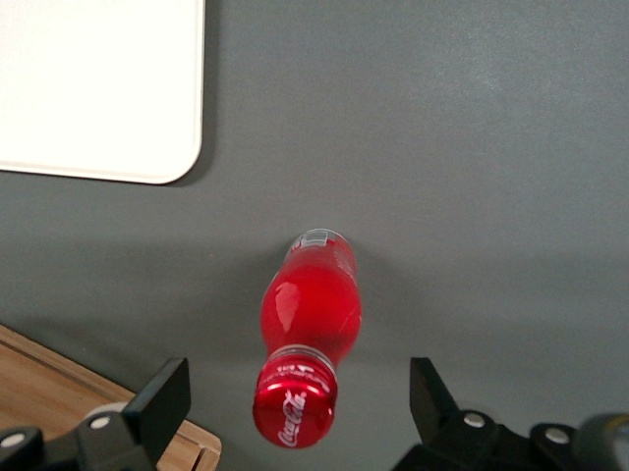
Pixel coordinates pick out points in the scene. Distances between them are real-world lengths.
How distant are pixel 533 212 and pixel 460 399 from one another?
6.42 inches

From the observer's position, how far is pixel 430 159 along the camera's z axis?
0.899ft

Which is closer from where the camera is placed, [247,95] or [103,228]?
[247,95]

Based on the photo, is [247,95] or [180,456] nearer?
[247,95]

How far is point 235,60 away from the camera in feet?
0.87

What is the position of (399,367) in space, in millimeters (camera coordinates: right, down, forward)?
(66, 108, 308)

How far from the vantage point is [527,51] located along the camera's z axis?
0.26 meters

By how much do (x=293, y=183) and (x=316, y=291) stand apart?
0.414 feet

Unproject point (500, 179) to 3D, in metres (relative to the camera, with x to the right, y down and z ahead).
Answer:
(0.133, -0.042, 0.275)

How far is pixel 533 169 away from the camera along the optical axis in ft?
0.90

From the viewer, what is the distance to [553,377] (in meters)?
0.31

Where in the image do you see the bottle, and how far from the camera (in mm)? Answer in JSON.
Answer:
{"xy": [307, 333], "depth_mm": 154}

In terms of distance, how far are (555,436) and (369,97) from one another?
0.759 feet

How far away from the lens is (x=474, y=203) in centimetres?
28.0

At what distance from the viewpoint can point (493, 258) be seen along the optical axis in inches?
11.32

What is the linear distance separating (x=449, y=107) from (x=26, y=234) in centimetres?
33.6

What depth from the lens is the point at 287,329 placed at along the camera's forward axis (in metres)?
0.16
